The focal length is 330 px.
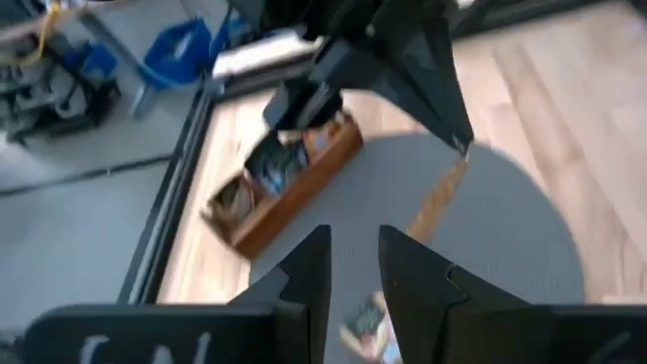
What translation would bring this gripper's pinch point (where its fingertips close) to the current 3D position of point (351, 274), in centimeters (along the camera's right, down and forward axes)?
(2.0, 8.8, 28.1)

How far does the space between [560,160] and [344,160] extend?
0.27 m

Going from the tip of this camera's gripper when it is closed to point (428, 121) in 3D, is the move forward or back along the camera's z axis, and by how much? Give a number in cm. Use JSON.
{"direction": "forward", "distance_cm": 5.7}

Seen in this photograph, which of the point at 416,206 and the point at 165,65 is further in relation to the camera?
the point at 165,65

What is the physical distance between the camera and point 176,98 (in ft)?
8.23

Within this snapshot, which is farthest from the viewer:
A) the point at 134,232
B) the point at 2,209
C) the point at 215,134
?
the point at 2,209

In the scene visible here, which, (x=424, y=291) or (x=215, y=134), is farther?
(x=215, y=134)

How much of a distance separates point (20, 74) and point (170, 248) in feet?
8.57

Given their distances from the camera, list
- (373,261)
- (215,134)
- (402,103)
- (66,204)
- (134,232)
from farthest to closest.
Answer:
(66,204) → (134,232) → (215,134) → (373,261) → (402,103)

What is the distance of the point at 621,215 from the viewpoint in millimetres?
335

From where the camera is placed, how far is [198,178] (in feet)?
1.90

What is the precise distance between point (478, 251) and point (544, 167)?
13.6 centimetres

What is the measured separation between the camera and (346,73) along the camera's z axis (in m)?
0.18

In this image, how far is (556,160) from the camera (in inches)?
15.33

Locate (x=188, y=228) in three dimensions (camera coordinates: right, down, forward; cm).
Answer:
(-21.9, 6.8, 52.0)

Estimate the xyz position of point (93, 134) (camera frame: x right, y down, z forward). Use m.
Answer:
(-1.856, -0.400, 2.586)

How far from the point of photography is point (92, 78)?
2.72m

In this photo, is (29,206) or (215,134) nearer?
(215,134)

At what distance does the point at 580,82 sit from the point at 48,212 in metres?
2.84

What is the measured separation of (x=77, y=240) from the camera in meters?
1.92

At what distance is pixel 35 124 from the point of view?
2.62 m

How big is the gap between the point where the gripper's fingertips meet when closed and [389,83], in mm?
98

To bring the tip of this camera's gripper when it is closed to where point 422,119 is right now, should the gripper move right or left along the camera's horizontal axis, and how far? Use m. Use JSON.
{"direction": "right", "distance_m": 0.039}

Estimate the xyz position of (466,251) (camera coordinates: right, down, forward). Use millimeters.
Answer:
(156, 74, 363)

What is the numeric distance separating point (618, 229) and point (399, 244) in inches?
14.48

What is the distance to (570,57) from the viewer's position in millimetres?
469

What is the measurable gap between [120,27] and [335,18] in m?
3.53
